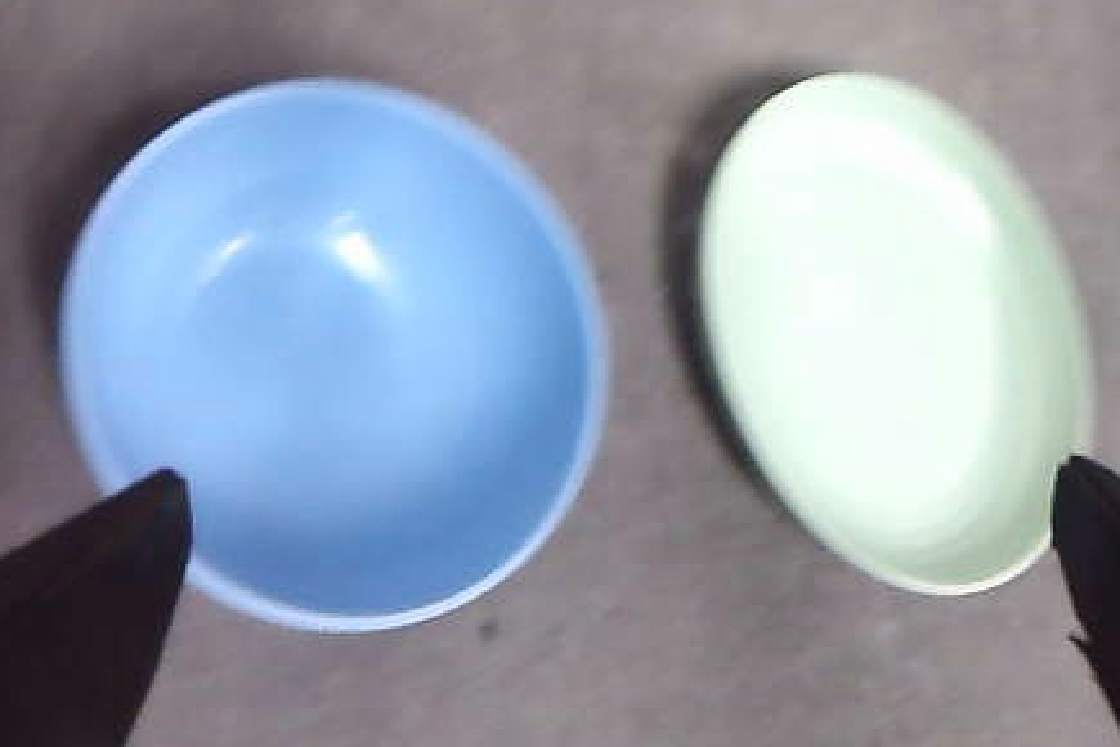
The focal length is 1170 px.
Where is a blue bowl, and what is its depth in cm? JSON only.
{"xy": [336, 310], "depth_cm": 34.3}
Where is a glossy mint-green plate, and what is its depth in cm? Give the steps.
Location: (897, 336)
Edge pixels: (778, 97), (1016, 574)
Size in the image = sqrt((1016 - 778)^2 + (574 - 97)^2) = 533 px
True size ≈ 20.0 cm
Depth = focal length * true size / size in the image = 1170 * 20.0 / 533 = 43.9 cm
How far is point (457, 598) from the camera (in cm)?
29.6
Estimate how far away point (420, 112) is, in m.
0.320
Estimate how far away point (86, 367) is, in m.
0.264
